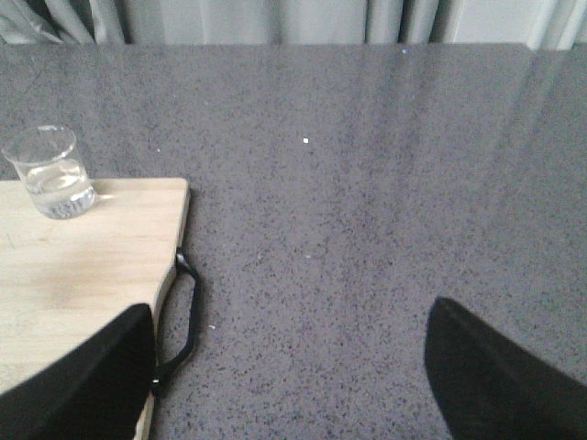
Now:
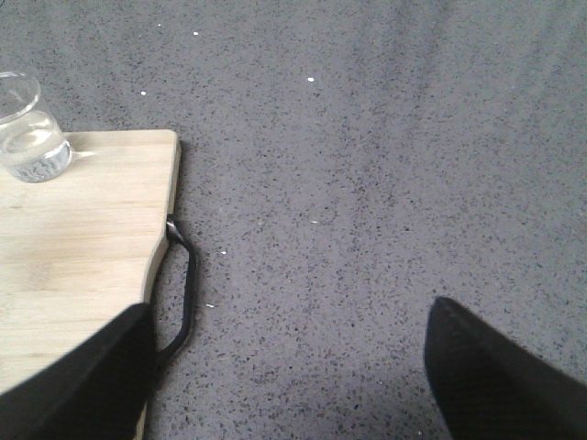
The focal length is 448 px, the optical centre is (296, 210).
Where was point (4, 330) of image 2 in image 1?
[26, 341]
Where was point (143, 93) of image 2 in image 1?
[158, 149]
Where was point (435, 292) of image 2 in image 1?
[415, 317]
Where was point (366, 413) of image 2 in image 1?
[353, 421]
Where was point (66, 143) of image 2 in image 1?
[90, 187]
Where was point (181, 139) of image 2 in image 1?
[190, 187]
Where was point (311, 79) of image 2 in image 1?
[306, 140]
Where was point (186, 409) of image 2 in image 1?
[188, 415]
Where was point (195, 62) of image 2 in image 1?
[205, 126]
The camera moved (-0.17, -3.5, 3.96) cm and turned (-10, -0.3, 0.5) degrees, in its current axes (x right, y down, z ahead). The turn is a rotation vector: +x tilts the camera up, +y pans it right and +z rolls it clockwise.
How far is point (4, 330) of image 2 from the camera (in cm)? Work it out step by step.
Same point in image 1: (26, 341)
Lens distortion: small
Corrected for the turn = (26, 341) rotated by (10, 0.3, -0.5) degrees = (39, 261)
Disparity in y = 261 − 330 = -69 px
Pixels from centre = 261 − 210 = 51 px
Depth = (focal length × move down − pixels from centre × move ahead) ÷ disparity = (448 × (-3.5) − 51 × 3.96) ÷ (-69) = (-1568 − 201.96) ÷ (-69) = -1769.96 ÷ (-69) = 25.7 cm
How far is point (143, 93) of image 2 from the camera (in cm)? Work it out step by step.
Same point in image 1: (158, 149)
Lens distortion: small
Corrected for the turn = (158, 149) rotated by (10, 0.3, -0.5) degrees = (154, 68)
Disparity in y = 68 − 93 = -25 px
Pixels from centre = 68 − 210 = -142 px
Depth = (focal length × move down − pixels from centre × move ahead) ÷ disparity = (448 × (-3.5) − (-142) × 3.96) ÷ (-25) = (-1568 − (-562.32)) ÷ (-25) = -1005.68 ÷ (-25) = 40.2 cm
